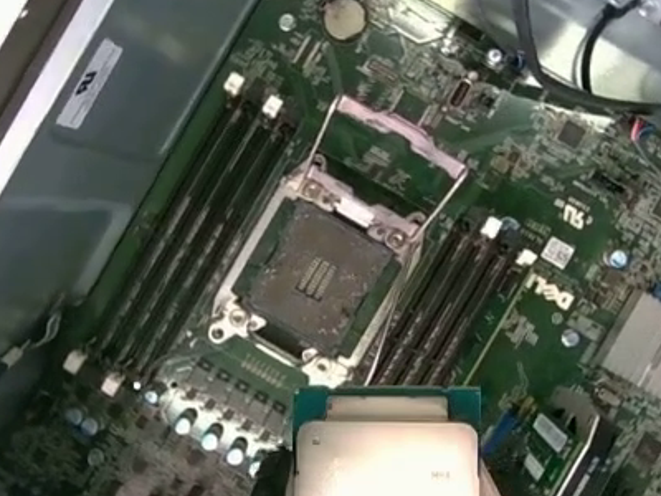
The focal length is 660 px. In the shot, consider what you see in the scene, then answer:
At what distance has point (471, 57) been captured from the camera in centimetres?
31.2

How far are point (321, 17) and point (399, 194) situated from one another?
3.67 inches

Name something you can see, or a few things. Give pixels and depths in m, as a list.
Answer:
- open socket (319, 275): 0.315 m

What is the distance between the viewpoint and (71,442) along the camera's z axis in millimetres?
325

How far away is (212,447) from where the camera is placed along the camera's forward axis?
31.6cm

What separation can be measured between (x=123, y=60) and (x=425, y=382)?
0.647 feet

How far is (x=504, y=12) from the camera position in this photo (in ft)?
1.06

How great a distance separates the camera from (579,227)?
315mm

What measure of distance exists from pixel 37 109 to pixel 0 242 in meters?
0.06

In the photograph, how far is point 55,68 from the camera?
165mm

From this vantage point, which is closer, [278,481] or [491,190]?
[278,481]

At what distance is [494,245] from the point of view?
1.011 ft

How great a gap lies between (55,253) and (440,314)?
17.2cm

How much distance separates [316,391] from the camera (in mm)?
157

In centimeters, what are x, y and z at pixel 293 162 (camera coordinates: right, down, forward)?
(-1.8, -4.1, 31.5)

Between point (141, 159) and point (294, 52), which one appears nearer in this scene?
point (141, 159)

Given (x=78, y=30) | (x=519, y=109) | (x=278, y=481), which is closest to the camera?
(x=278, y=481)

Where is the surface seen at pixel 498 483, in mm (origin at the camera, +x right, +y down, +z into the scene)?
(34, 48, 134)
